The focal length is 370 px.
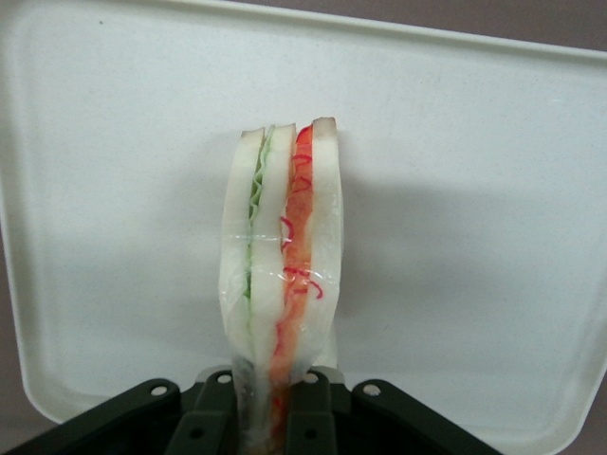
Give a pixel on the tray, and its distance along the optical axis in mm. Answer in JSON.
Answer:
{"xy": [474, 190], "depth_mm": 212}

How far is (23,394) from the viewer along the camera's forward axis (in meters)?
0.253

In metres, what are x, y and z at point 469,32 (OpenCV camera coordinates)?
(0.084, -0.103, 0.188)

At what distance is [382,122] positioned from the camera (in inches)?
7.89

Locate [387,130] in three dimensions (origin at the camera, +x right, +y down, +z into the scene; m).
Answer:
(0.045, -0.056, 0.202)

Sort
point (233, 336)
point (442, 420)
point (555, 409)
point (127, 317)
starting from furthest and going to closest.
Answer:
point (555, 409) > point (127, 317) > point (233, 336) > point (442, 420)

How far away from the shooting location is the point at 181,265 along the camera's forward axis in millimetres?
225

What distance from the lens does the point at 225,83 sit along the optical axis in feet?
0.637

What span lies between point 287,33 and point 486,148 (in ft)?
0.407

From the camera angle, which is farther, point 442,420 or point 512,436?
point 512,436

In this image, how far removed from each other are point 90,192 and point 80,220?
1.9 centimetres

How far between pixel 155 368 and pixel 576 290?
279mm

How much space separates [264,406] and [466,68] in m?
0.188

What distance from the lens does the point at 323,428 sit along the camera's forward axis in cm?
8.8

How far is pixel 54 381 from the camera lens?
24.8 centimetres

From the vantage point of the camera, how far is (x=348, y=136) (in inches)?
7.97

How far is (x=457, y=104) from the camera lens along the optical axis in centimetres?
19.8

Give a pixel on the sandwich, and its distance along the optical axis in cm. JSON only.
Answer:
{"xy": [283, 265], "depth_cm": 13.3}

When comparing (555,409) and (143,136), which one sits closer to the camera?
(143,136)
